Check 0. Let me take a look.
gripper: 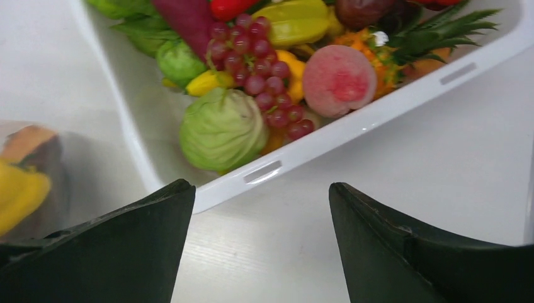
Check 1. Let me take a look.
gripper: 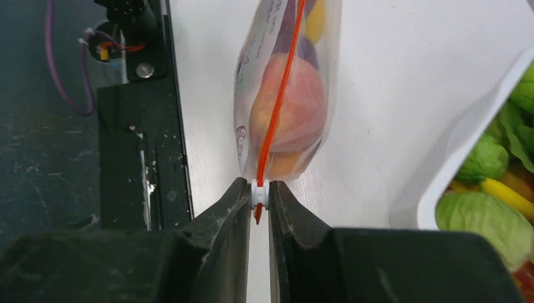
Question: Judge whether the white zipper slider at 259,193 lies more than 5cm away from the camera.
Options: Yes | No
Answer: Yes

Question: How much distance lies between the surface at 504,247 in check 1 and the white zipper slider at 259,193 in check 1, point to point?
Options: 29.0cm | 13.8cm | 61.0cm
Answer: 29.0cm

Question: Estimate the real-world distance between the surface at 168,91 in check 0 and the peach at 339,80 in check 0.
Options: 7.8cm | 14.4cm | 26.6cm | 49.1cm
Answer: 26.6cm

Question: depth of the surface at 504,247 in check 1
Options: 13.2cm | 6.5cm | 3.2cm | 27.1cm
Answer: 27.1cm

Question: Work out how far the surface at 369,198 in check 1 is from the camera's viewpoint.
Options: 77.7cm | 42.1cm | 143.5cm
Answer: 42.1cm

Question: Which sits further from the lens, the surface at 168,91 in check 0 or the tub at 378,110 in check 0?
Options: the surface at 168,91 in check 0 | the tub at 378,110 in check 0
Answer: the surface at 168,91 in check 0

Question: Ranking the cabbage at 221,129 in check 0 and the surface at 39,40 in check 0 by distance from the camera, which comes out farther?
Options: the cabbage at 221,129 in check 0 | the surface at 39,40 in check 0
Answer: the surface at 39,40 in check 0

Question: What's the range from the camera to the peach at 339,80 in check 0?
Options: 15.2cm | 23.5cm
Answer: 23.5cm

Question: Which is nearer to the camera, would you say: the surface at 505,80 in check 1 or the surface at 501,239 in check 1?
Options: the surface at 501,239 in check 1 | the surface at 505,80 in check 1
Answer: the surface at 501,239 in check 1

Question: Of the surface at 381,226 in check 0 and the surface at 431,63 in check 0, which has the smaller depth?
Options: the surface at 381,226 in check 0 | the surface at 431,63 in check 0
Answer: the surface at 381,226 in check 0

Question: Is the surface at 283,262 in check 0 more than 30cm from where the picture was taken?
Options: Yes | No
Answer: Yes

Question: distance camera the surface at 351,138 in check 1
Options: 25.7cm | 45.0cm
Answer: 45.0cm

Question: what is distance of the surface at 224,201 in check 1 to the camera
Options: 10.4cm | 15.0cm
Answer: 10.4cm

